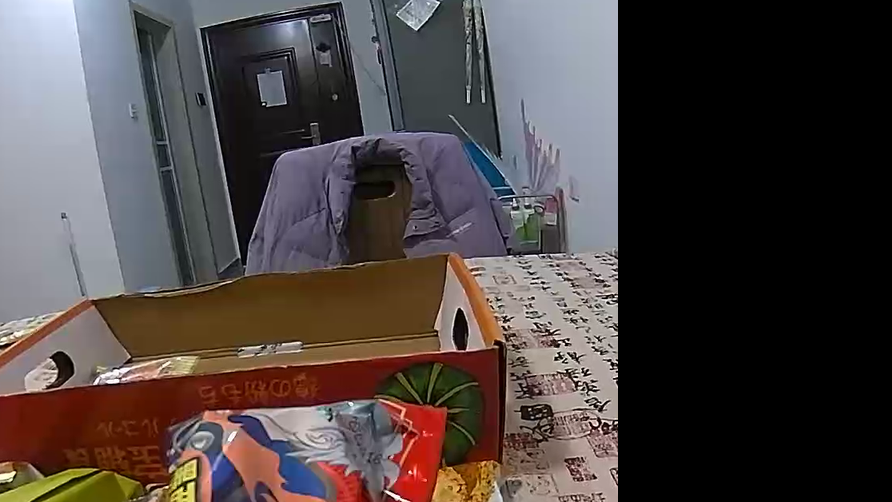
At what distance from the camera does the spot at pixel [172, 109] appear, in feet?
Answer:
13.6 feet from the camera.
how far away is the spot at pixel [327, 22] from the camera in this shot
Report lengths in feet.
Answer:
Looks like 15.4 feet.
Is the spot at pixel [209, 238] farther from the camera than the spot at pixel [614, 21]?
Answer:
yep
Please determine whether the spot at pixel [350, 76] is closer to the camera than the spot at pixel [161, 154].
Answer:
nope
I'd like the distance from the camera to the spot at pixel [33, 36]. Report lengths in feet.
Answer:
Its depth is about 9.0 feet.
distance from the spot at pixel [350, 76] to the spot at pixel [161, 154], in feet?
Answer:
It's about 5.8 feet.
